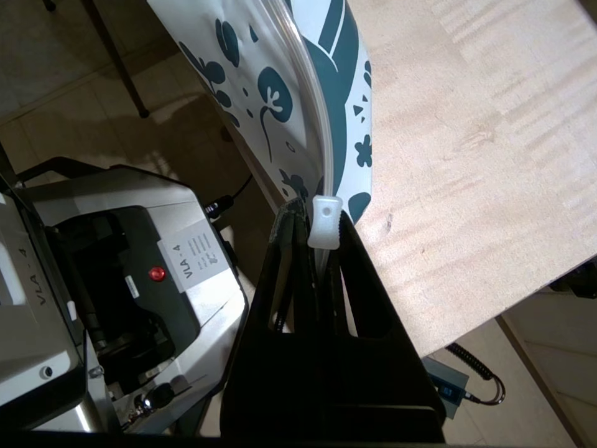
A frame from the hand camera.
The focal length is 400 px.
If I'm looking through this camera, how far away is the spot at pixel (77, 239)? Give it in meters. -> Its depth is about 0.742 meters.
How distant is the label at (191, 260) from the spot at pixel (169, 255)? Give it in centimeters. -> Best guess: 4.2 centimeters.
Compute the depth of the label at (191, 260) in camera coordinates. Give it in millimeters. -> I'd estimate 709 millimeters.
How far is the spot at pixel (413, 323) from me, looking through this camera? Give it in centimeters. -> Roughly 21.2 centimeters from the viewpoint.
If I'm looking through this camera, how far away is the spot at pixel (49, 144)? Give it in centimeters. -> It's about 99.4 centimeters away.
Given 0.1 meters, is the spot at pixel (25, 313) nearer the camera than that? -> No
